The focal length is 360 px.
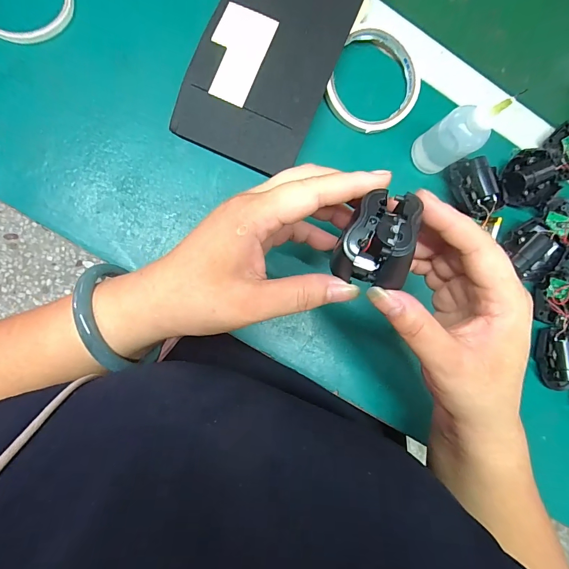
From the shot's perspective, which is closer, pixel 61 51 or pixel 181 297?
pixel 181 297

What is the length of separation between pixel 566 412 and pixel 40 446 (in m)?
0.45

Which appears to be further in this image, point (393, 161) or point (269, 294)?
point (393, 161)

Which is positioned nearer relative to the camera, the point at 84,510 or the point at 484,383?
the point at 84,510

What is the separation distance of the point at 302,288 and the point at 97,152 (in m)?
0.23

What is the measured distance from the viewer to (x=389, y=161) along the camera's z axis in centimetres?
34.7

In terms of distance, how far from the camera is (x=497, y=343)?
200 mm

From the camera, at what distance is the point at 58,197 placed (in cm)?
30.1

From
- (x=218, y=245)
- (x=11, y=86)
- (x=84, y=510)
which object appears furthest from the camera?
(x=11, y=86)

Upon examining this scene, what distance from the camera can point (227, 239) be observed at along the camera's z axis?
186 mm

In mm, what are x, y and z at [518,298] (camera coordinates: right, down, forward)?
(127, 7, 197)

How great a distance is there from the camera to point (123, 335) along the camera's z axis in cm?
20.5

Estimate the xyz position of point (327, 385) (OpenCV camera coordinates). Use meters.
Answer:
(0.040, 0.092, 0.334)

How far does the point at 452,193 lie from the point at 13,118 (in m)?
0.39

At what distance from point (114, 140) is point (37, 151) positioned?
62 millimetres

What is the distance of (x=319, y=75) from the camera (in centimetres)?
30.2

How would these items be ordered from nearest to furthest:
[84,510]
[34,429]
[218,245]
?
1. [84,510]
2. [34,429]
3. [218,245]

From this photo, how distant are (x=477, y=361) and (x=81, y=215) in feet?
1.02

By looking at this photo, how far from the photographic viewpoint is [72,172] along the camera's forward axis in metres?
0.30

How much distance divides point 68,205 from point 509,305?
0.33m

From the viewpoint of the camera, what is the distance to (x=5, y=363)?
0.20m

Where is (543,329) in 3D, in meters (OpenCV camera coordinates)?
(0.250, 0.044, 0.352)

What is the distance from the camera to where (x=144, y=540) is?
0.404 ft
